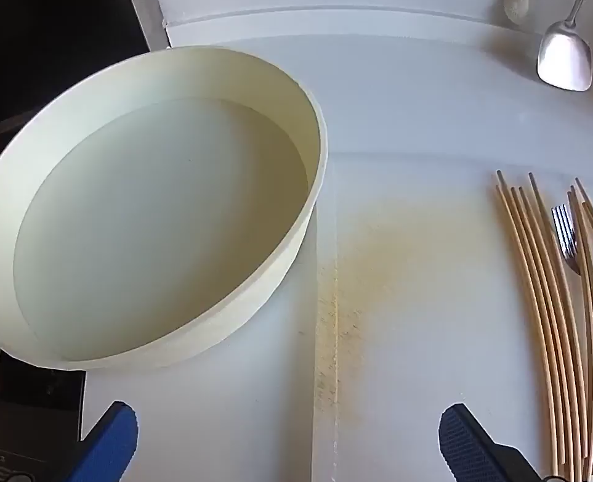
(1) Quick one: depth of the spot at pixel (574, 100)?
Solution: 388 mm
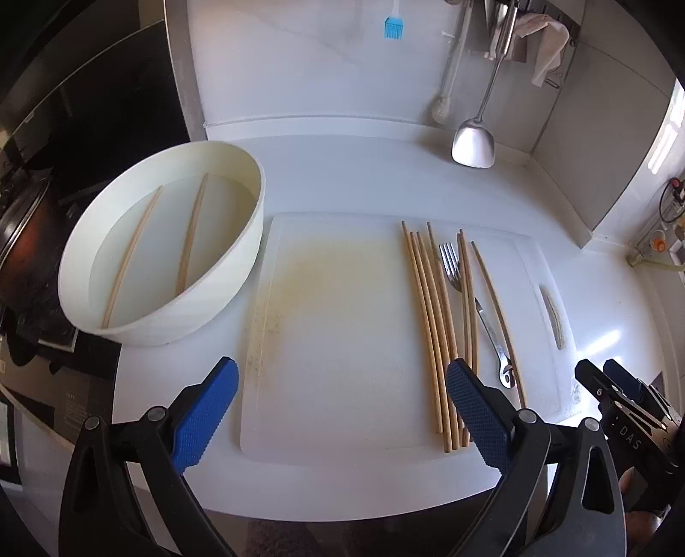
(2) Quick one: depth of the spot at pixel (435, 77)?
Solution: 349 mm
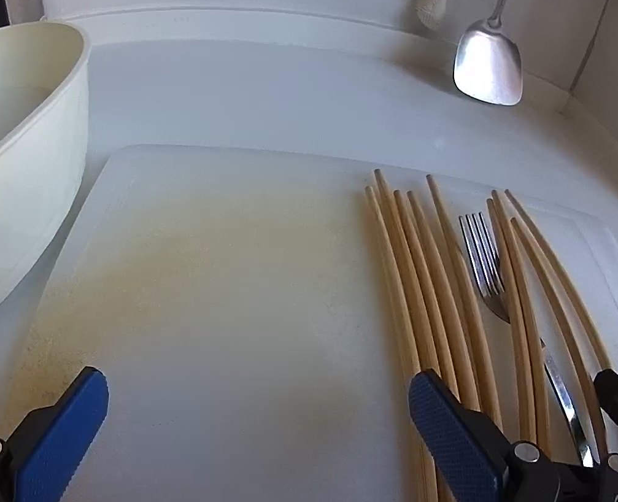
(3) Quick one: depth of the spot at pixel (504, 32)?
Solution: 337 mm
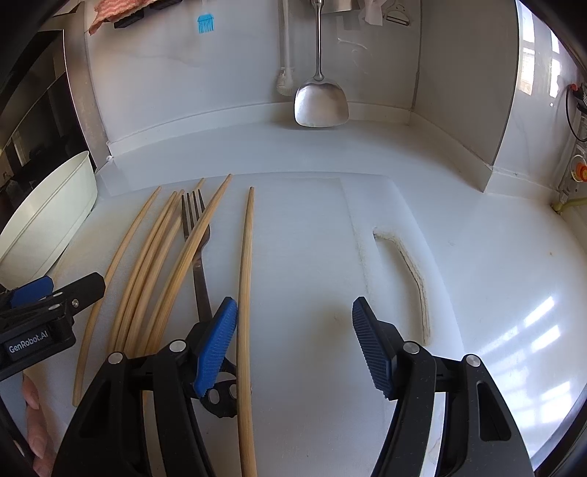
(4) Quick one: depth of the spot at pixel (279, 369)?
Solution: 105 mm
